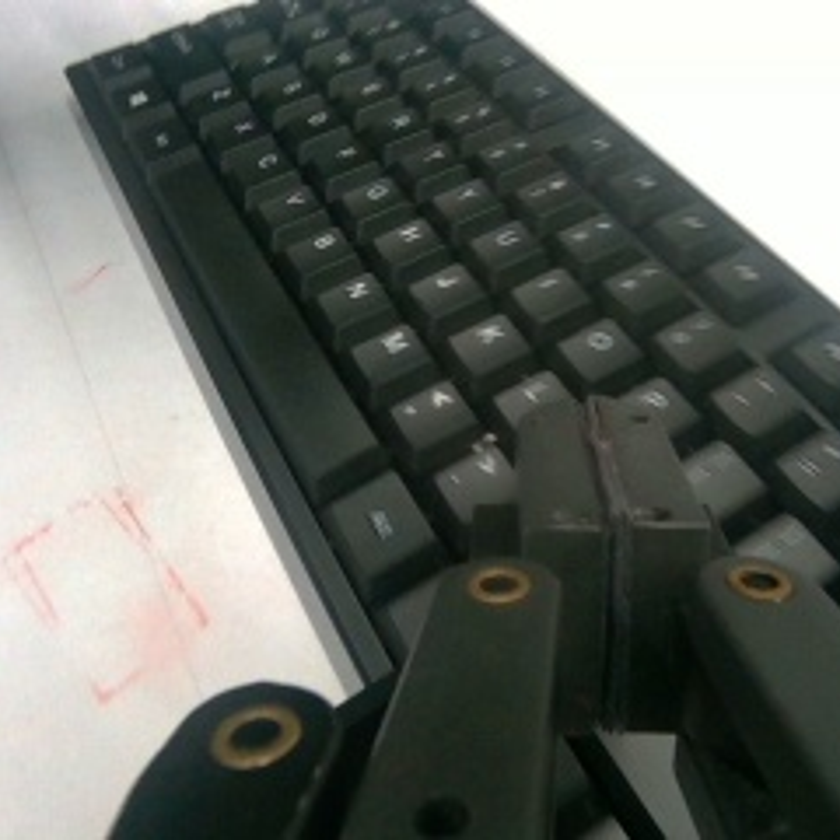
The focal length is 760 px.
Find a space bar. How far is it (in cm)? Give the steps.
Position in the image: (337, 456)
Endpoints: (229, 345), (293, 308)
Apparent size = √((293 − 229)² + (345 − 308)²) = 74 px
True size ≈ 1.6 cm
Depth = focal length × true size ÷ apparent size = 760 × 1.6 ÷ 74 = 16.4 cm
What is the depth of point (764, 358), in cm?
16.3
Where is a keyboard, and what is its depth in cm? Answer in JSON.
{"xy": [449, 264], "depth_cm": 18.0}
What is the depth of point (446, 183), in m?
0.195
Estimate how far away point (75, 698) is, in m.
0.143
